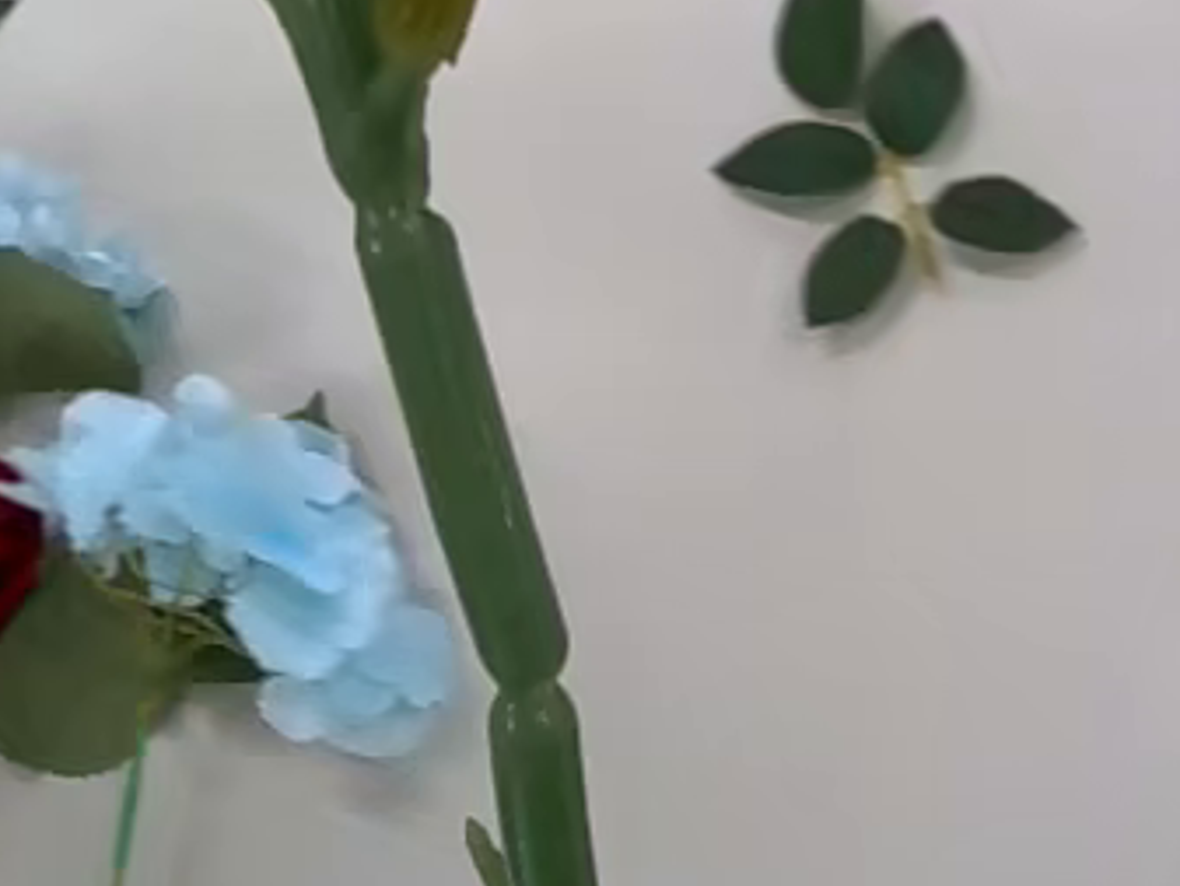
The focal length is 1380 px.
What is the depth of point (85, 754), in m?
0.51
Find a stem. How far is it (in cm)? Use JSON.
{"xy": [131, 786], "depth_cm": 49.5}
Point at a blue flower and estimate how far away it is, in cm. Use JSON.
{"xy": [285, 537], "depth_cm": 42.2}
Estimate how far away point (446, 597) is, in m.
0.47
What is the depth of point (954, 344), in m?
0.43
